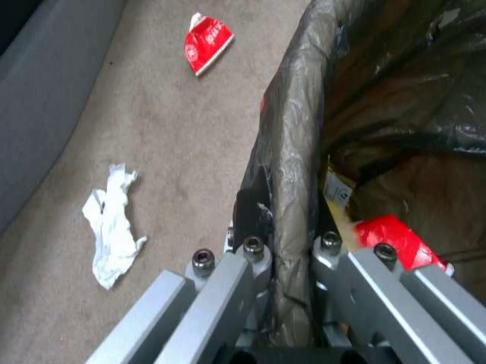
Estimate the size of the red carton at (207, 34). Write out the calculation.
True span ≈ 15.4 cm
Endpoints: (186, 58), (220, 20)
Span in pixels = √((220 - 186)² + (58 - 20)²) = 51 px
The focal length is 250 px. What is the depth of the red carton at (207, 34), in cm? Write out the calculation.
Depth = focal length · true span / span in pixels = 250 · 15.4 / 51 = 75.5 cm
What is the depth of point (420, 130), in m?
0.24
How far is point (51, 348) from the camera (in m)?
0.46
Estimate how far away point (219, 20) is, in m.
0.83
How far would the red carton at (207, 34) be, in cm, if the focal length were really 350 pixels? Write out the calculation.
Depth = focal length · true span / span in pixels = 350 · 15.4 / 51 = 105.7 cm
